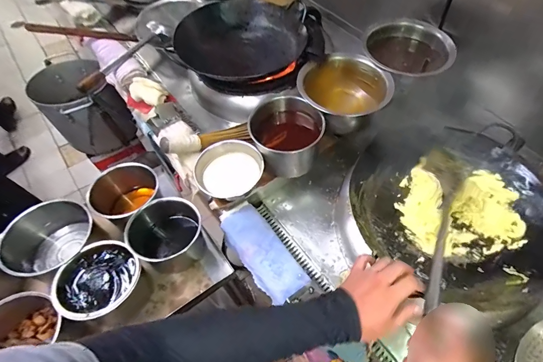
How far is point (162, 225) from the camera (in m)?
0.663
